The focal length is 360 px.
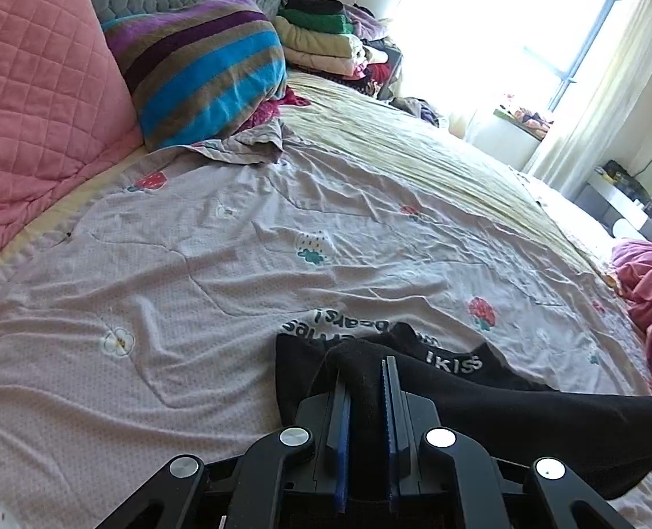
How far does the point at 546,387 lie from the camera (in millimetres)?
432

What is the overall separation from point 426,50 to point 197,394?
2.910m

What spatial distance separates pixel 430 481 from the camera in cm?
6.2

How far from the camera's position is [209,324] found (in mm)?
352

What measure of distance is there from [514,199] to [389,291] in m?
0.993

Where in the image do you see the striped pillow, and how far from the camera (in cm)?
(204, 66), 59.7 cm

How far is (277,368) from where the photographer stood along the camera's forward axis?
0.327m

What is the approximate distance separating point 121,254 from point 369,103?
1.416 meters

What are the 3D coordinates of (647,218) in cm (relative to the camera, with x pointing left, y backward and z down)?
(-232.9, -178.5, -39.1)

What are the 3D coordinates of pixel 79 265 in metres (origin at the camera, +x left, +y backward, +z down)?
(0.279, -0.330, -0.003)

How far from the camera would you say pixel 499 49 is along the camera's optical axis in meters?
2.297

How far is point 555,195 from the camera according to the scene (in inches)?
63.55

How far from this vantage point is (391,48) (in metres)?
2.183

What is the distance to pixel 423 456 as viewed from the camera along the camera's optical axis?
0.069m

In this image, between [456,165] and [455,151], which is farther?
[455,151]

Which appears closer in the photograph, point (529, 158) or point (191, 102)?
point (191, 102)

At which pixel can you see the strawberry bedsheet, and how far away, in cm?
[163,286], 36.4 cm

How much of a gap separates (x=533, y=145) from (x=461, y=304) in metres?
2.800

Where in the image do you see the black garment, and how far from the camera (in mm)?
(508, 411), 118 mm

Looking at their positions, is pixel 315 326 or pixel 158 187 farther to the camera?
pixel 158 187
